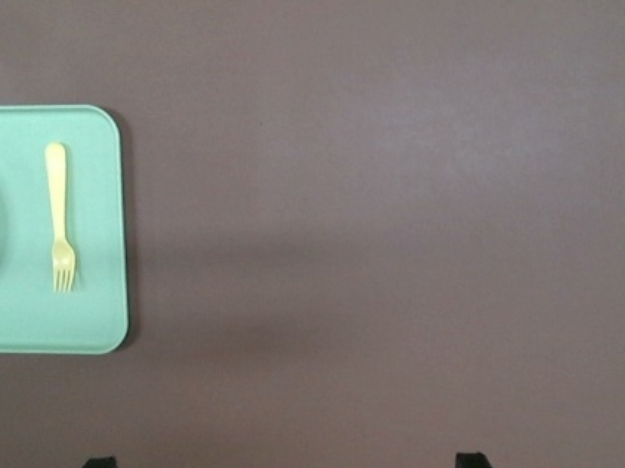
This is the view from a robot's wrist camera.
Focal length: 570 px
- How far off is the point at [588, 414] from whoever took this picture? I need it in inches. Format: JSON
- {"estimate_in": 23.4}
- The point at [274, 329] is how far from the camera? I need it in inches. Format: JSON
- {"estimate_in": 24.2}
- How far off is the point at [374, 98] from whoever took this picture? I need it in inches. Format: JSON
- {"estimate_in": 23.0}
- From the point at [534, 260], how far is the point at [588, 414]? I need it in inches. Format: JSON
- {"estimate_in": 7.0}
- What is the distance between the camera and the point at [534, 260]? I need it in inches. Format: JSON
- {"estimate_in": 23.1}
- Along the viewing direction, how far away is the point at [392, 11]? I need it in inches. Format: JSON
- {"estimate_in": 22.6}
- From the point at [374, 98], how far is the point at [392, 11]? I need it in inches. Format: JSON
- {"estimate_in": 3.4}
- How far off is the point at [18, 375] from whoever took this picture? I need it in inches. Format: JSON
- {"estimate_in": 25.2}
